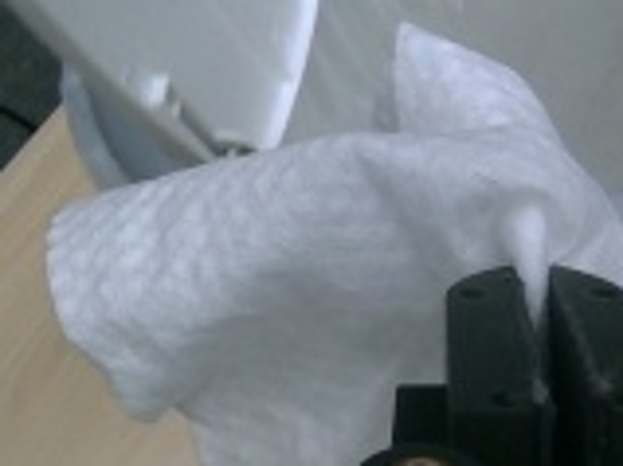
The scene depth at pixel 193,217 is 144 mm.
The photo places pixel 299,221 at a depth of 136 mm.
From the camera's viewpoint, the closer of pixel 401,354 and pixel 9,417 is pixel 401,354.
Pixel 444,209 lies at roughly 126 mm from the camera.
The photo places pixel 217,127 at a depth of 206 mm.
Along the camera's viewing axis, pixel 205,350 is 153 mm out.
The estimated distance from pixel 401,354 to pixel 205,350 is 34 mm.
